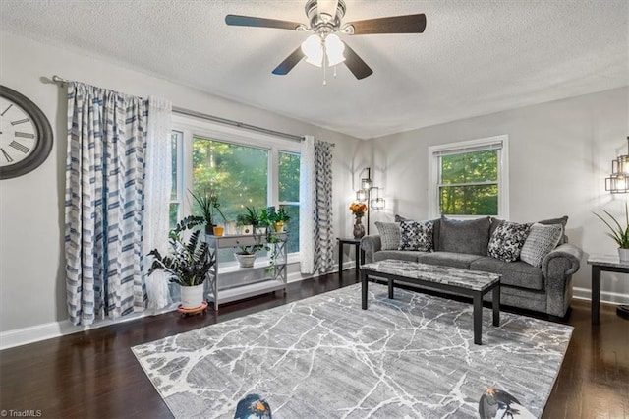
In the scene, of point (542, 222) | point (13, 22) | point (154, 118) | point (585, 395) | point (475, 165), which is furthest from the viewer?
point (475, 165)

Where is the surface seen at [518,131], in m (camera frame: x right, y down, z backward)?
(2.85, -1.09, -4.02)

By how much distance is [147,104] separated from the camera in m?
2.99

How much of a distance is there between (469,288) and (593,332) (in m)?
1.30

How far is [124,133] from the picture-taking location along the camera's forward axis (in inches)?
111

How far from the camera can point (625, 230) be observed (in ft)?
10.6

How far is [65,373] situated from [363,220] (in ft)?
15.3

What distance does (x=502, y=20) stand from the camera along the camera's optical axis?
2.12 meters

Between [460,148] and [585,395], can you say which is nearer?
[585,395]

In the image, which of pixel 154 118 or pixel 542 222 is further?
pixel 542 222

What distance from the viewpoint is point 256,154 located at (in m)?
4.18

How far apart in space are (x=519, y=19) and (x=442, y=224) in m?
2.77

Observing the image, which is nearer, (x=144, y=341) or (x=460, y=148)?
(x=144, y=341)

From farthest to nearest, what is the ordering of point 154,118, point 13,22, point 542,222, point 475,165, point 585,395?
1. point 475,165
2. point 542,222
3. point 154,118
4. point 13,22
5. point 585,395

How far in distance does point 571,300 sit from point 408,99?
3096 mm

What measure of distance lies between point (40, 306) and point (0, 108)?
1653 millimetres

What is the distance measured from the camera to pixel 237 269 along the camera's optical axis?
3.66 metres

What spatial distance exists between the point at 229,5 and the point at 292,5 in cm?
44

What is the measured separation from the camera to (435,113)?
4281mm

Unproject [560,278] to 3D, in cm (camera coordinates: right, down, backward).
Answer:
(242, 68, -283)

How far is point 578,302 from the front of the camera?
3.40 meters

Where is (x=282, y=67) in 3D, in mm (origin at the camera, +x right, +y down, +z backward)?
(-257, -1143, -2314)

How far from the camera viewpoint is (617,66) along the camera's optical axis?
112 inches
